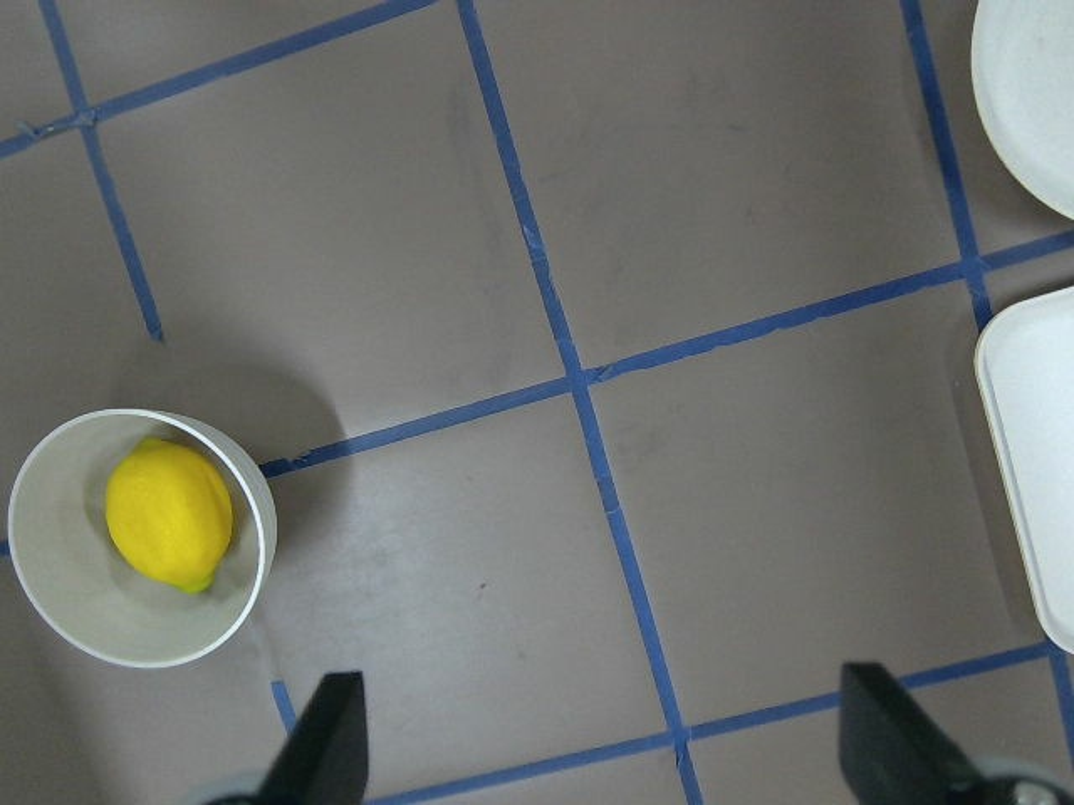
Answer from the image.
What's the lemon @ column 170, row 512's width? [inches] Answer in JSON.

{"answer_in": 3.1}

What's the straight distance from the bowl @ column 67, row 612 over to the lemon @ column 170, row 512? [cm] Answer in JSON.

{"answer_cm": 9.0}

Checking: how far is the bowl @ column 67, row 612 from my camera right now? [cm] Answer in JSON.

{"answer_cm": 45.2}

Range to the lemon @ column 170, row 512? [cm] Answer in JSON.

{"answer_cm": 44.0}

